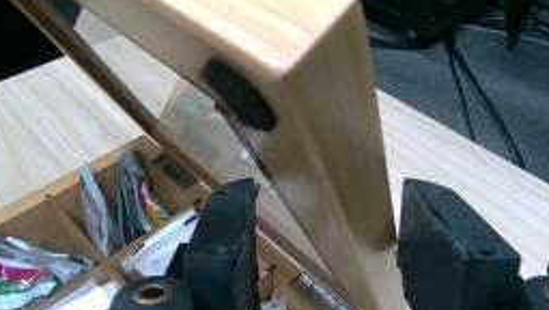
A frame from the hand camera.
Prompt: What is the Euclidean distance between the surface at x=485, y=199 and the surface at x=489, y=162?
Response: about 0.051 m

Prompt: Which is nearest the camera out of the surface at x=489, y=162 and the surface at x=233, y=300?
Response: the surface at x=233, y=300

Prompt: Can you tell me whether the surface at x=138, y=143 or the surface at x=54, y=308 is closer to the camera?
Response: the surface at x=54, y=308

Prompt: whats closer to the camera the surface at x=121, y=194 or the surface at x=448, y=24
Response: the surface at x=121, y=194

